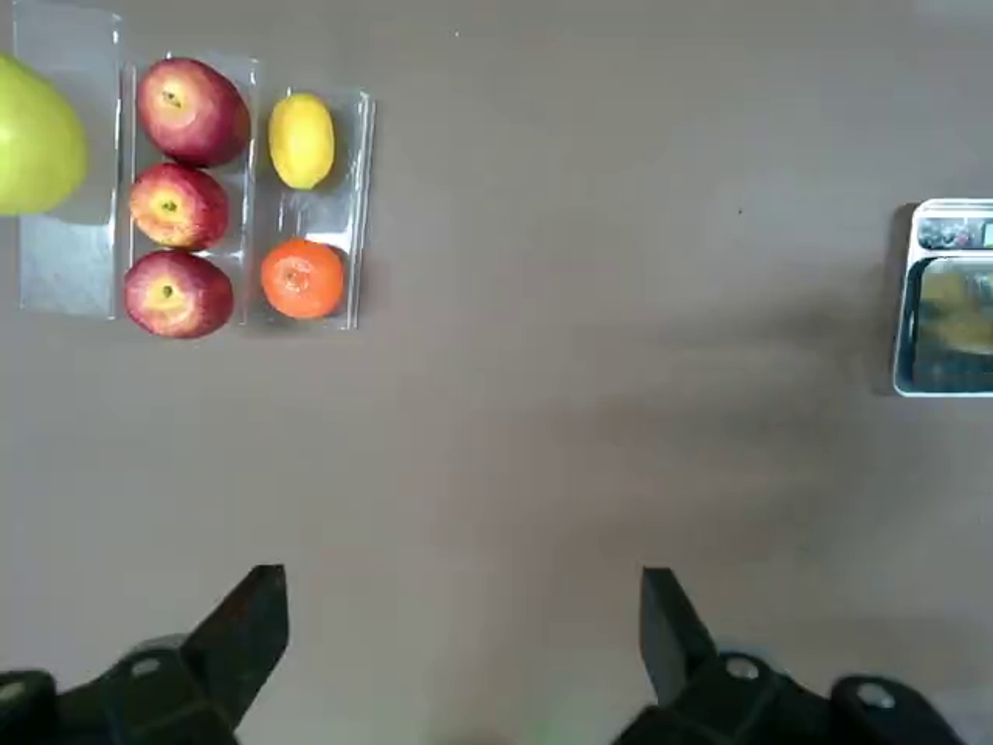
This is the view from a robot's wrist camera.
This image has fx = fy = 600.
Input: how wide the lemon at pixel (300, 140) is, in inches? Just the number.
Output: 2.3
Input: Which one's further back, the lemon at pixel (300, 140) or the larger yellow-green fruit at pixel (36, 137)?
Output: lemon
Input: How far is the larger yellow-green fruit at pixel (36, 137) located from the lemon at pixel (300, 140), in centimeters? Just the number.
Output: 19.2
